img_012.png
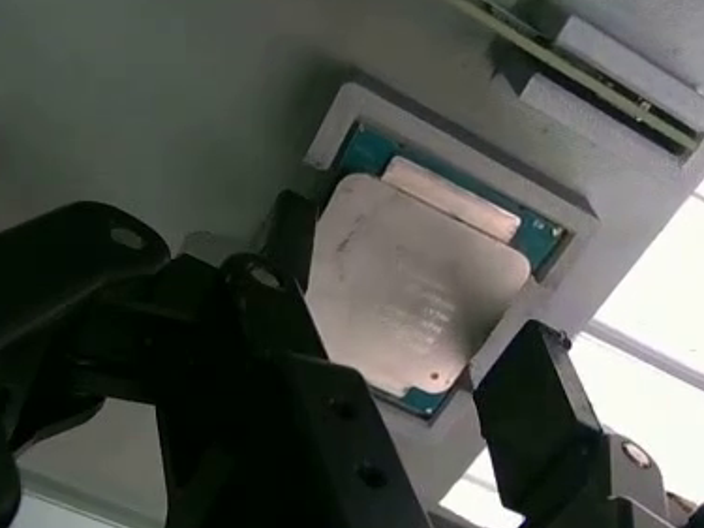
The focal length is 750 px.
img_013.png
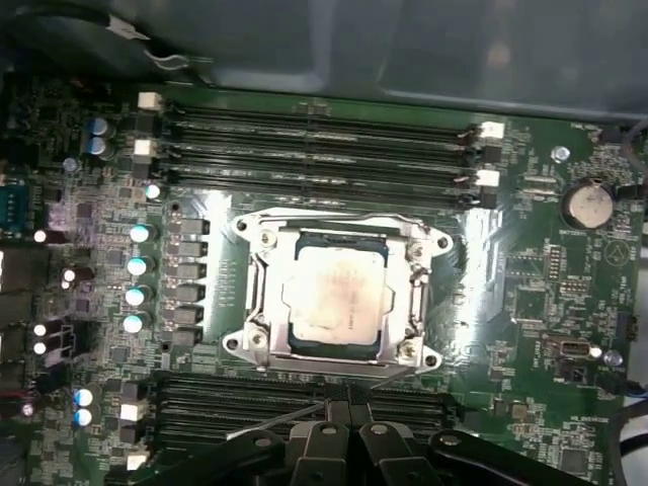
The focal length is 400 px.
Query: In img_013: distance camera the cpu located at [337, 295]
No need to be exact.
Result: ~184 millimeters
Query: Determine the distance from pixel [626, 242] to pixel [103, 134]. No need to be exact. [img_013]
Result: ~253 millimeters
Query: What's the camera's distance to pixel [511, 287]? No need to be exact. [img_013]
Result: ~193 millimeters
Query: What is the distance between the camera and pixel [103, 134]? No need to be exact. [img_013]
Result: ~183 millimeters
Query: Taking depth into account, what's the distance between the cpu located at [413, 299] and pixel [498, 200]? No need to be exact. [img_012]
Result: ~26 millimeters
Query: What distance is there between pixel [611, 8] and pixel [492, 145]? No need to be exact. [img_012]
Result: ~32 millimeters
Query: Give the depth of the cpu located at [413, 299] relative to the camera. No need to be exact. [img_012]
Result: ~150 millimeters
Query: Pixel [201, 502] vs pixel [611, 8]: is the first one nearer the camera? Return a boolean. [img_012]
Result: True
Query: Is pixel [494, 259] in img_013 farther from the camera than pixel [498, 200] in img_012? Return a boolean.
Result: True
